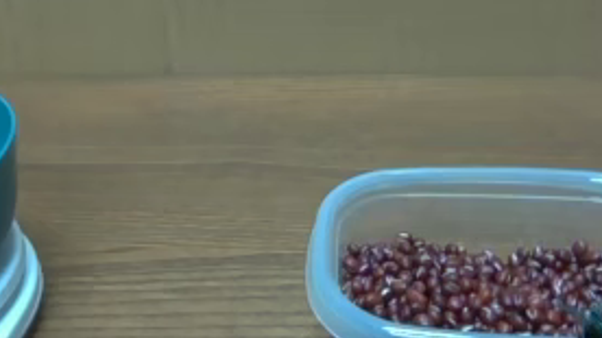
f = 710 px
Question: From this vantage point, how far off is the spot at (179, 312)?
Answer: about 37.7 centimetres

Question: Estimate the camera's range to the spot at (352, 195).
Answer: about 33.9 centimetres

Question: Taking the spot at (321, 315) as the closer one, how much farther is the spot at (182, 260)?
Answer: about 13.6 centimetres

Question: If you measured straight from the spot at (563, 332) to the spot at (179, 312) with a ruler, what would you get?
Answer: about 18.5 centimetres

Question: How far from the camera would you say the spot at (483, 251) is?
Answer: about 35.8 centimetres

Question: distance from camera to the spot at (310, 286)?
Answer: about 28.5 centimetres

